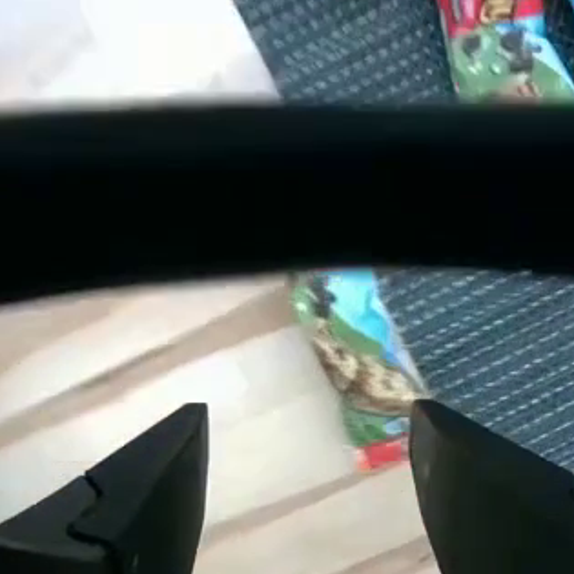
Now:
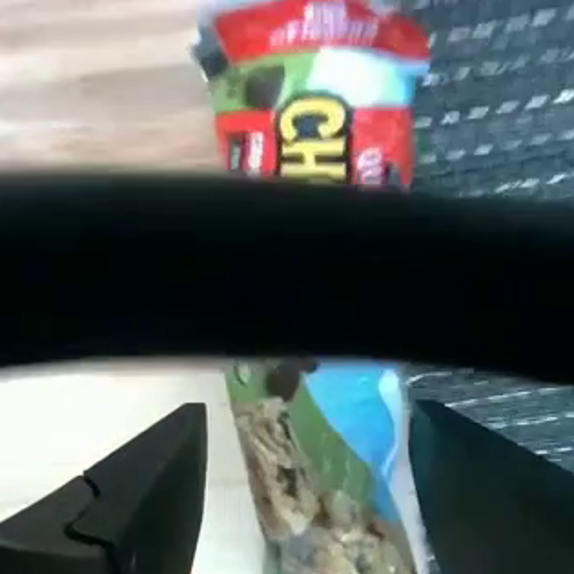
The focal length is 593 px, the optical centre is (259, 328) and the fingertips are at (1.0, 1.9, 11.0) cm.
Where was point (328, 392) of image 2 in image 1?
[346, 311]
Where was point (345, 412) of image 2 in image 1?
[359, 322]
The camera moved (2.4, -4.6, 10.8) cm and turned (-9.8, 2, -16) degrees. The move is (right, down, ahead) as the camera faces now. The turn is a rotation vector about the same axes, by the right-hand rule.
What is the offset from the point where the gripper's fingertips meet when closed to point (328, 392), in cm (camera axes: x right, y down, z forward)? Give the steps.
In image 1: (346, 311)
Lens distortion: small
With the camera's turn undone = (346, 311) rotated by (9.8, -2, 16) degrees = (342, 232)
Shift in y = 232 − 392 = -160 px
Pixels from centre = 232 − 328 = -96 px
Depth = (focal length × move down − pixels from centre × move ahead) / shift = (593 × (-4.6) − (-96) × 10.8) / (-160) = (-2727.8 − (-1036.8)) / (-160) = -1691 / (-160) = 10.6 cm
Right of the camera = (x − centre x) × depth / focal length = (328 − 259) × 10.6 / 593 = 1.2 cm
Down from the camera = (y − centre y) × depth / focal length = (392 − 328) × 10.6 / 593 = 1.1 cm
From the fingertips = (right, down, depth) − fingertips = (1.2, 1.1, 10.6) − (1.0, 1.9, 11.0) = (0.2, -0.8, -0.4) cm
Between the fingers? yes
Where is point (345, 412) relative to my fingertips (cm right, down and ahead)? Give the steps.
In image 1: (359, 322)
Lens distortion: small
With the camera's turn undone = (359, 322) rotated by (9.8, -2, 16) degrees = (351, 246)
Shift in y = 246 − 412 = -166 px
Pixels from centre = 246 − 328 = -82 px
Depth = (focal length × move down − pixels from centre × move ahead) / shift = (593 × (-4.6) − (-82) × 10.8) / (-166) = (-2727.8 − (-885.6)) / (-166) = -1842.2 / (-166) = 11.1 cm
Right of the camera = (x − centre x) × depth / focal length = (345 − 259) × 11.1 / 593 = 1.6 cm
Down from the camera = (y − centre y) × depth / focal length = (412 − 328) × 11.1 / 593 = 1.6 cm
From the fingertips = (right, down, depth) − fingertips = (1.6, 1.6, 11.1) − (1.0, 1.9, 11.0) = (0.6, -0.3, 0.1) cm
Between the fingers? yes
